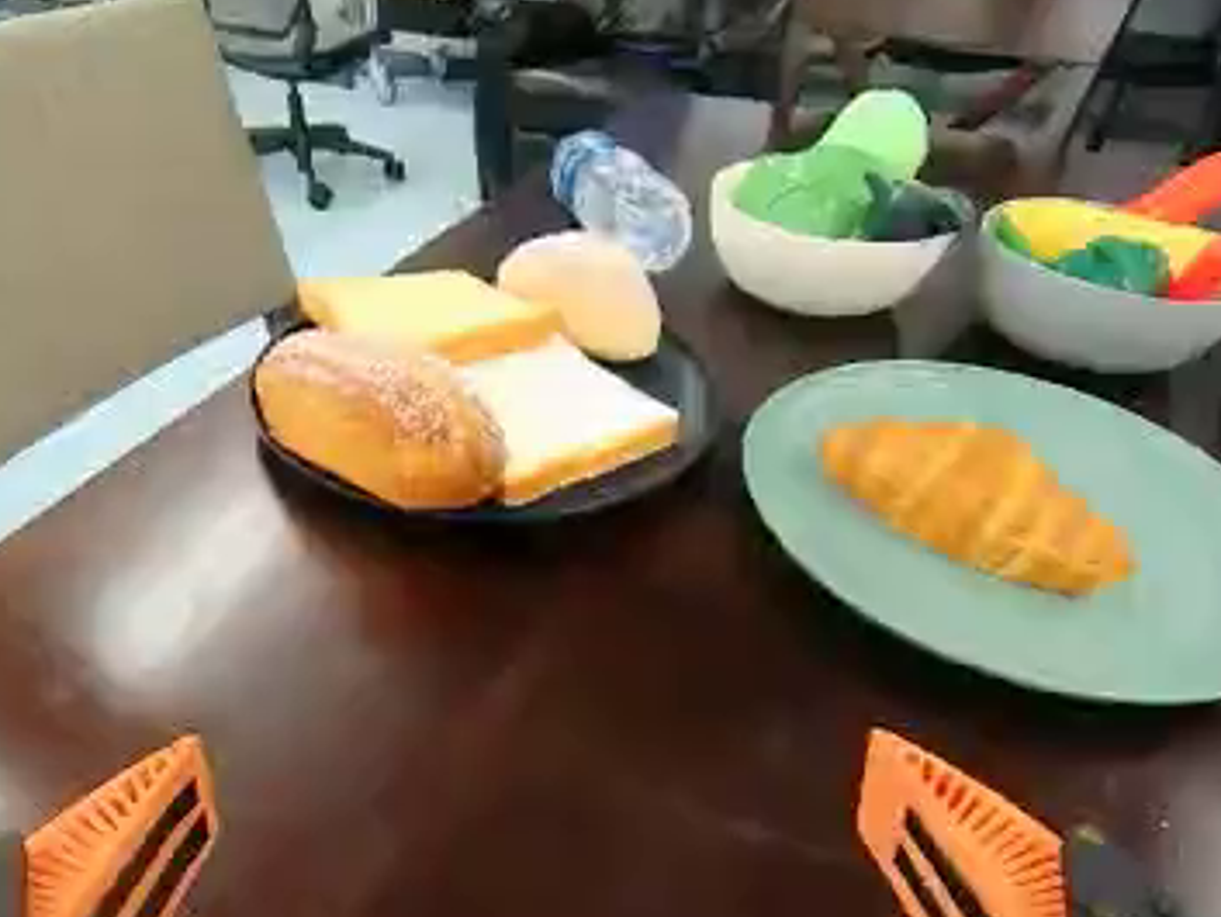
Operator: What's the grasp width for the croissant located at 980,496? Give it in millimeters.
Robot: ~64 mm
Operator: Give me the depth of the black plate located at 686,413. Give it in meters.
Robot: ~0.465 m
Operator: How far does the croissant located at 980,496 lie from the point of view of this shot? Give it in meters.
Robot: ~0.372 m
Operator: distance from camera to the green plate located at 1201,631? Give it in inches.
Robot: ~14.0 in
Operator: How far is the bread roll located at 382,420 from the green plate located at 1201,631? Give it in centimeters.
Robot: ~36.4 cm
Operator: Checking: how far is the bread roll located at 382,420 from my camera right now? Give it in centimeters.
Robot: ~35.2 cm
